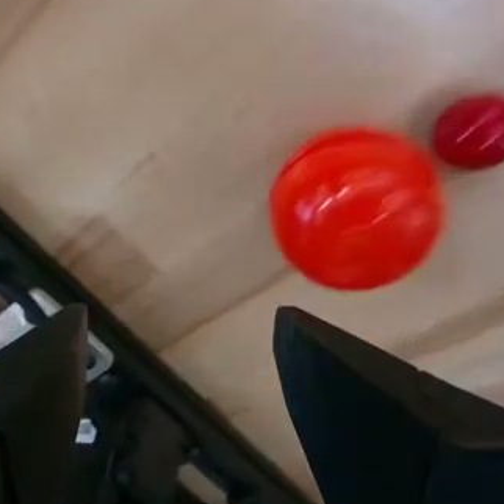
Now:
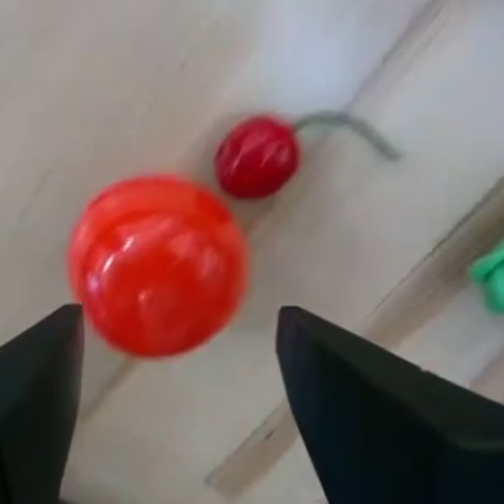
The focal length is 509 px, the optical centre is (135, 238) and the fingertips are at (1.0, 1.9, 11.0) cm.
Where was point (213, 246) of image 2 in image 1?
[422, 204]
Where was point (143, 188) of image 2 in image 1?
[365, 143]
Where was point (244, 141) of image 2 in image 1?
[478, 114]
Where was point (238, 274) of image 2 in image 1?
[436, 231]
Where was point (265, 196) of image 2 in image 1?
[482, 168]
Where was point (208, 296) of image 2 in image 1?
[406, 245]
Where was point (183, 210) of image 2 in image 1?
[402, 167]
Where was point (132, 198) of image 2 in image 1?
[353, 149]
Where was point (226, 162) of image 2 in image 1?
[452, 131]
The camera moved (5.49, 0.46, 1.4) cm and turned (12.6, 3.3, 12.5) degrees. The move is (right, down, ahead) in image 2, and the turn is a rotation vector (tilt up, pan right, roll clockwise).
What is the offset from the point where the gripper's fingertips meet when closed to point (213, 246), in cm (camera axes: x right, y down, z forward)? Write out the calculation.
In image 1: (422, 204)
Lens distortion: small
Without the rotation = (422, 204) rotated by (-12.6, -3.3, -12.5) degrees = (382, 258)
Disparity in x = 382 − 213 = 169 px
Pixels from centre = 382 − 135 = 247 px
Depth = (focal length × move right − pixels from centre × move ahead) ÷ disparity = (509 × 5.49 − 247 × 1.4) ÷ 169 = (2794.41 − 345.8) ÷ 169 = 2448.61 ÷ 169 = 14.5 cm
Right of the camera = (x − centre x) × depth ÷ focal length = (213 − 135) × 14.5 ÷ 509 = 2.2 cm
Down from the camera = (y − centre y) × depth ÷ focal length = (246 − 238) × 14.5 ÷ 509 = 0.2 cm
Offset = (right, down, depth) − fingertips = (2.2, 0.2, 14.5) − (1.0, 1.9, 11.0) = (1.2, -1.7, 3.5) cm
Between the fingers? no
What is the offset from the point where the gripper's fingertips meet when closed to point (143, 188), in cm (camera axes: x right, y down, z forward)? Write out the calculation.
In image 1: (365, 143)
Lens distortion: small
Without the rotation = (365, 143) rotated by (-12.6, -3.3, -12.5) degrees = (313, 214)
Disparity in x = 313 − 143 = 170 px
Pixels from centre = 313 − 135 = 178 px
Depth = (focal length × move right − pixels from centre × move ahead) ÷ disparity = (509 × 5.49 − 178 × 1.4) ÷ 170 = (2794.41 − 249.2) ÷ 170 = 2545.21 ÷ 170 = 15.0 cm
Right of the camera = (x − centre x) × depth ÷ focal length = (143 − 135) × 15.0 ÷ 509 = 0.2 cm
Down from the camera = (y − centre y) × depth ÷ focal length = (188 − 238) × 15.0 ÷ 509 = -1.5 cm
Offset = (right, down, depth) − fingertips = (0.2, -1.5, 15.0) − (1.0, 1.9, 11.0) = (-0.8, -3.4, 4.0) cm
Between the fingers? no
